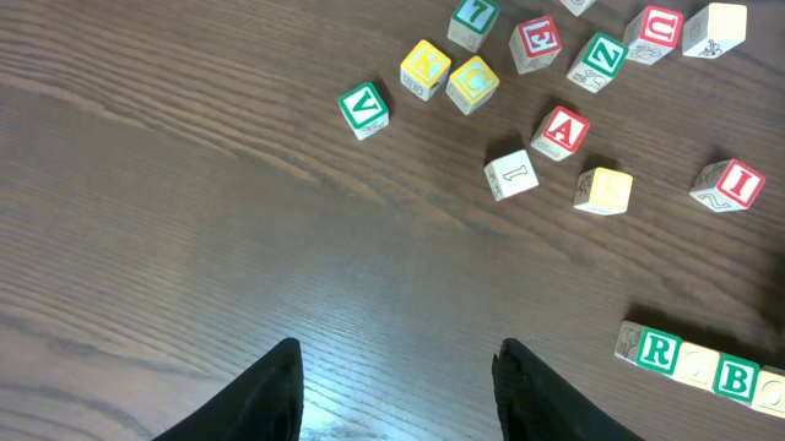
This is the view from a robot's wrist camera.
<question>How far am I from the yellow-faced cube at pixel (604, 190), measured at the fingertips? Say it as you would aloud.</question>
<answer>Twenty-seven centimetres</answer>
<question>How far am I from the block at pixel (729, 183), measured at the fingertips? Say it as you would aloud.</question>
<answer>Thirty-four centimetres</answer>
